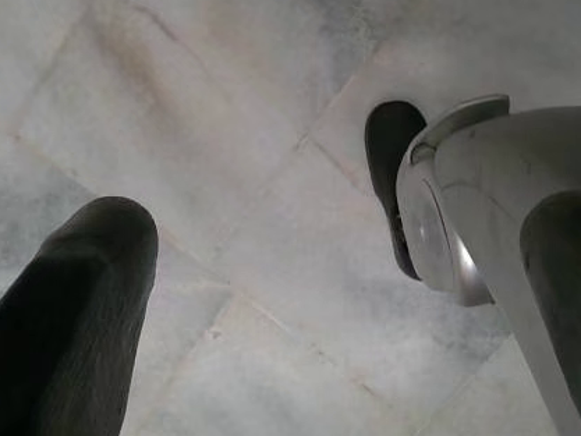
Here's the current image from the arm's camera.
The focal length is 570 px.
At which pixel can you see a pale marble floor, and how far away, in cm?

(199, 71), 58cm

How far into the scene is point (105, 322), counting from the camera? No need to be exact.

approximately 7cm

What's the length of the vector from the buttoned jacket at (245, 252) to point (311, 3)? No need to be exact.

I can't tell, because I don't see any buttoned jacket.

